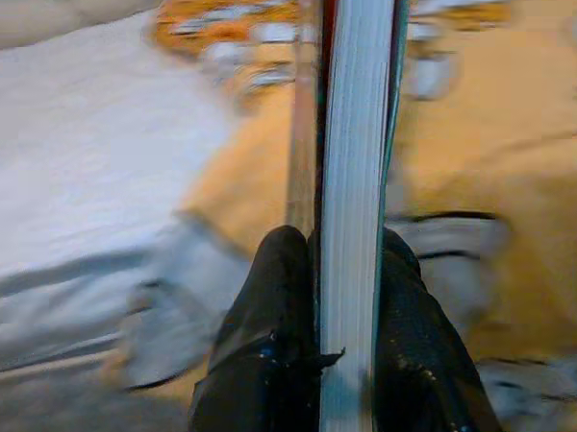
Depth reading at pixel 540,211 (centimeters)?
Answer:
around 35.0 centimetres
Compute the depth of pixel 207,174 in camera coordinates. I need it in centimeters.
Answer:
around 37.3 centimetres
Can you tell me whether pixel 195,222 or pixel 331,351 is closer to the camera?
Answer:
pixel 331,351
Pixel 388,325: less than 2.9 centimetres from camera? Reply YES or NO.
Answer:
NO
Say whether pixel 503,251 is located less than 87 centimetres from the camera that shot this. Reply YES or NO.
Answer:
YES
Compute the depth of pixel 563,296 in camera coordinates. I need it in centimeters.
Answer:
around 37.8 centimetres
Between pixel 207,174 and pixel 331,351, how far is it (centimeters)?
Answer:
around 32.6 centimetres
